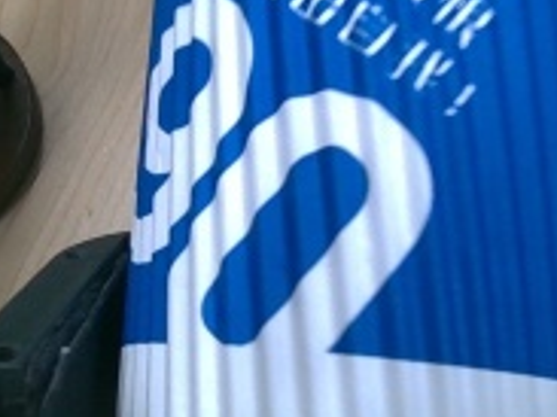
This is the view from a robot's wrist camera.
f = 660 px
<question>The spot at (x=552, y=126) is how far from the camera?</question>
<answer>approximately 6.4 centimeters</answer>
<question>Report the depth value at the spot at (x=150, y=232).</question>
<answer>approximately 7.2 centimeters</answer>
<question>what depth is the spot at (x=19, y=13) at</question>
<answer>approximately 25.8 centimeters</answer>
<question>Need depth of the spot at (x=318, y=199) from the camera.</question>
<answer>approximately 6.4 centimeters</answer>
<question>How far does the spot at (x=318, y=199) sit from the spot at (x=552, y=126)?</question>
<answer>approximately 2.4 centimeters</answer>
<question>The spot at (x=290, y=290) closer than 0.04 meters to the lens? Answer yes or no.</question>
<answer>no</answer>
